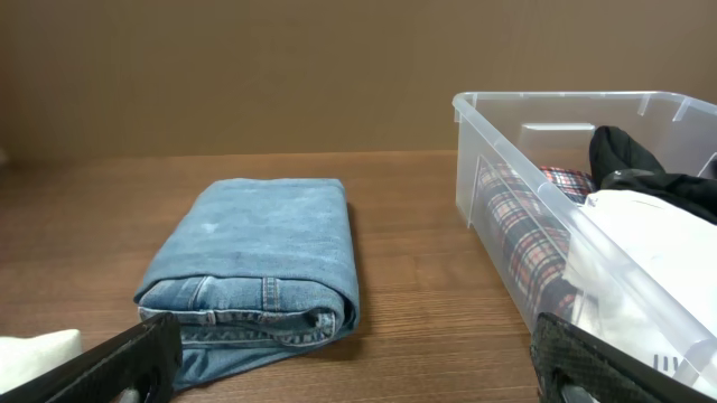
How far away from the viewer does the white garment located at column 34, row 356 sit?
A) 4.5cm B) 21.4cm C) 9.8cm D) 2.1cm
B)

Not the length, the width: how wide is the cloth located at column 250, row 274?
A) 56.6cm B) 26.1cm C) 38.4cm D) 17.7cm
D)

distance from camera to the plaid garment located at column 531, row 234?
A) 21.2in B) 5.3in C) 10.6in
C)

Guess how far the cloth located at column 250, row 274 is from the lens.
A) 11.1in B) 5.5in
A)

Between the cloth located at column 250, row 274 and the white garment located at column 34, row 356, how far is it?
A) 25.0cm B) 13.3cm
B)

